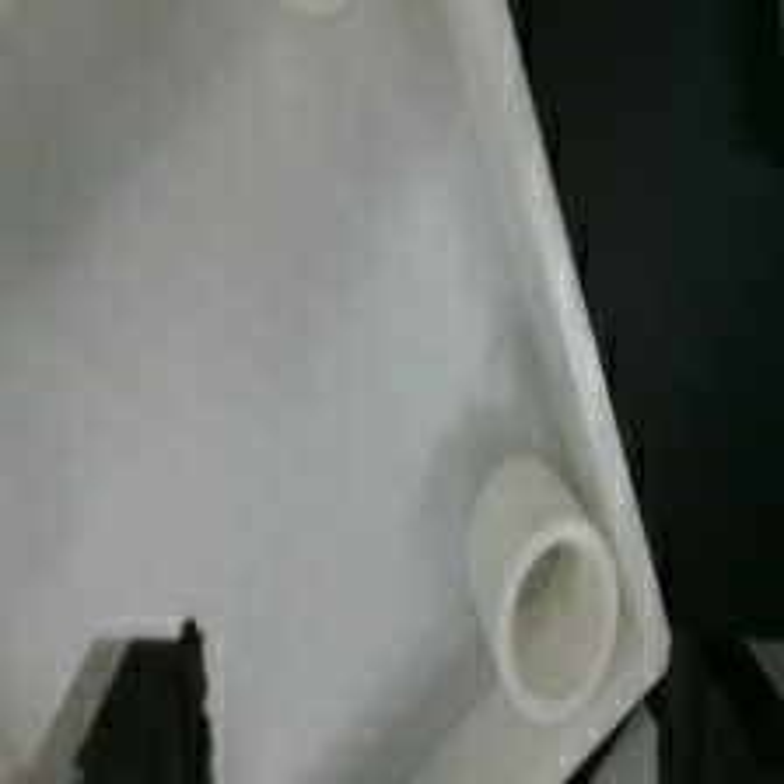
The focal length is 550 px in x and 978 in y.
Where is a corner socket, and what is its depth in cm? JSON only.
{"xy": [554, 603], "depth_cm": 16.7}
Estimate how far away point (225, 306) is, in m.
0.139
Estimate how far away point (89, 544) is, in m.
0.142
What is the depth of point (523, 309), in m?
0.154
